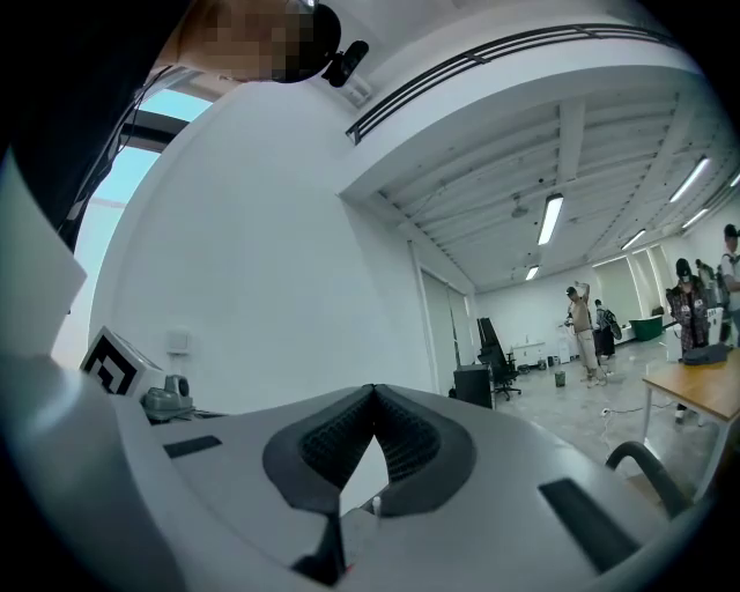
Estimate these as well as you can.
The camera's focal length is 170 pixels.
- camera range to pixel 249,332 (m): 0.63
- pixel 459,391 z distance from camera (m): 1.79
- pixel 371,337 camera depth (m): 1.19
- pixel 398,360 vs pixel 422,271 closest: pixel 398,360
- dist pixel 371,337 to pixel 249,332 (m): 0.77
- pixel 394,371 z-depth (m): 1.30
